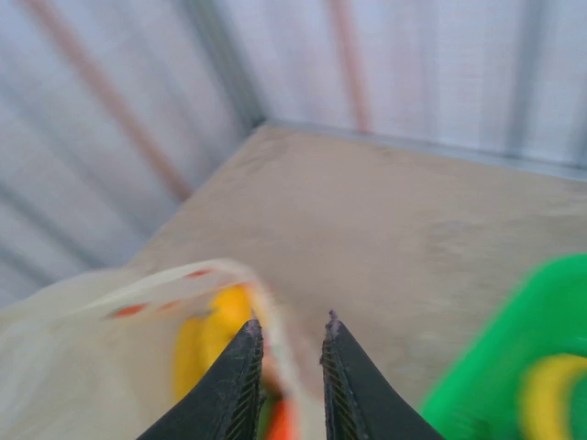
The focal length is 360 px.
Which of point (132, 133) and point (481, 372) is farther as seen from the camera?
point (132, 133)

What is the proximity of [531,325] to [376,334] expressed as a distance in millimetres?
164

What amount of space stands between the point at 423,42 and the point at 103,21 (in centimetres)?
51.5

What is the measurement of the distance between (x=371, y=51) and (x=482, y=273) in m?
0.373

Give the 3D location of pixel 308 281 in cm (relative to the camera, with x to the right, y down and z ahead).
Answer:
(2.4, 9.0, 50.7)

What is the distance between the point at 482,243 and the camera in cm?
45.7

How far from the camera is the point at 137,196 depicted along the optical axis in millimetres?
729

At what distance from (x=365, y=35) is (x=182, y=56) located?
37.0cm

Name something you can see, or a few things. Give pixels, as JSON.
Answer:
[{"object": "bag", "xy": [83, 368]}]

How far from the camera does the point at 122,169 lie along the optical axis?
69.1cm

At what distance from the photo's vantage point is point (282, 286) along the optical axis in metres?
0.516

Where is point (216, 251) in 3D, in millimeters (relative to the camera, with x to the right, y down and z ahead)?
(-125, 57, 607)

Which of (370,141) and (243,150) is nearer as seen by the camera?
(370,141)

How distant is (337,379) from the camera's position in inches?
2.80

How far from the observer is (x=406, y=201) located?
1.785 ft

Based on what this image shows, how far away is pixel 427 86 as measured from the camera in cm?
55.6

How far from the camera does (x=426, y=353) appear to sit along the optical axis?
394 millimetres

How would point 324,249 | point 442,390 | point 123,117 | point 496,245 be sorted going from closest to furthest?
point 442,390, point 496,245, point 324,249, point 123,117
